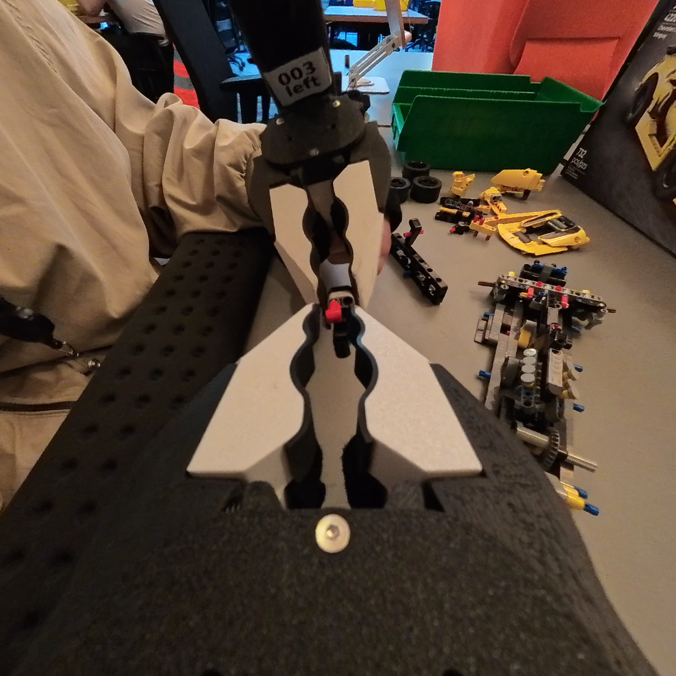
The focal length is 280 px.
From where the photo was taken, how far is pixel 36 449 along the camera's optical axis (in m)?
0.212

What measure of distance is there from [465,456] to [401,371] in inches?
1.25

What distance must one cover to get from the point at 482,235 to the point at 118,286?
42.2 cm

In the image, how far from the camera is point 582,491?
0.174m

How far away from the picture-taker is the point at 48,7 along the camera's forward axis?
23.9 centimetres

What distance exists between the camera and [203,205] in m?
0.319

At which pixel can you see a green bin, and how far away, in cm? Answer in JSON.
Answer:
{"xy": [486, 124], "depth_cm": 44.5}

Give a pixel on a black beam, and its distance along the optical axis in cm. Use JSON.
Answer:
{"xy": [417, 267], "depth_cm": 29.9}

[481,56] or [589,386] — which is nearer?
[589,386]

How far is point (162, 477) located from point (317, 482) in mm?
138

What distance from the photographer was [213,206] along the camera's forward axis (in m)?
0.322

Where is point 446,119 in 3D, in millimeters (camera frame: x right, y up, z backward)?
(170, 341, -443)

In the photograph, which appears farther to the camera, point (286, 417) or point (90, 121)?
point (90, 121)

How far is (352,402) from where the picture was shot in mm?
219

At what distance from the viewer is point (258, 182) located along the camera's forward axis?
7.61 inches

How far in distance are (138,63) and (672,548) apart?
3.723m

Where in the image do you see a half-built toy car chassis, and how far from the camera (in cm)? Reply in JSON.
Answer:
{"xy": [537, 347], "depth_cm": 22.5}

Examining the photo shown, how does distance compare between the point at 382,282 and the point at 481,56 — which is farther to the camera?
the point at 481,56

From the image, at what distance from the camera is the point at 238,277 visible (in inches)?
10.93

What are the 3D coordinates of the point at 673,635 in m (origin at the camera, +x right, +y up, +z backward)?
(0.169, -0.150, -0.143)
